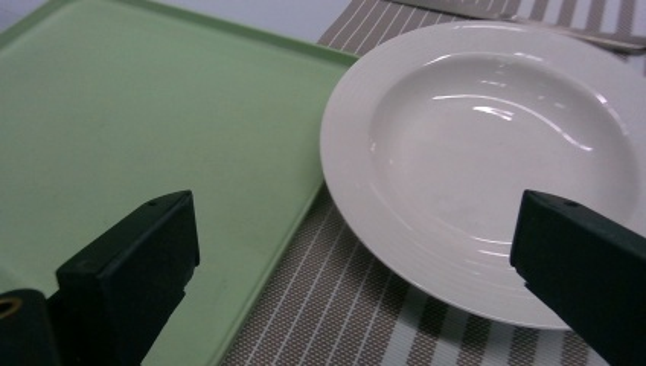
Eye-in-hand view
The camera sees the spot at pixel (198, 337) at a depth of 18.4 centimeters.
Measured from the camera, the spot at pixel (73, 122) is 27.5 centimeters away.
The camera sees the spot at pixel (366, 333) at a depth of 18.0 centimeters.
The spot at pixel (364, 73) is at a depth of 23.4 centimeters.
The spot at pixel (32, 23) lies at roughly 34.7 centimeters from the camera.
